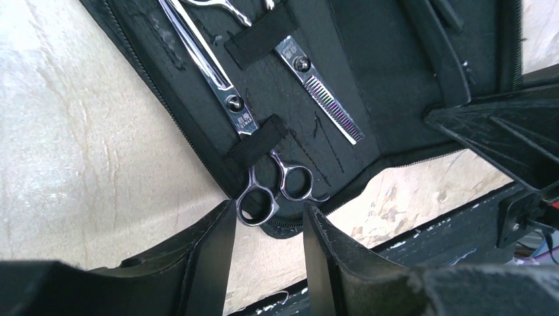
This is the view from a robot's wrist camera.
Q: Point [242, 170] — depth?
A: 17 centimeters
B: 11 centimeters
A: A
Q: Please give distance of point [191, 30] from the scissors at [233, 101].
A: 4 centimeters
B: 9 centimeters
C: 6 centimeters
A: A
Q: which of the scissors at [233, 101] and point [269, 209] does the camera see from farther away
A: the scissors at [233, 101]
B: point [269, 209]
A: B
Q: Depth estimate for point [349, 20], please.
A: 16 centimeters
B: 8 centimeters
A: A
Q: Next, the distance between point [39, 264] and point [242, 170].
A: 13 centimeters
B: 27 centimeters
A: A
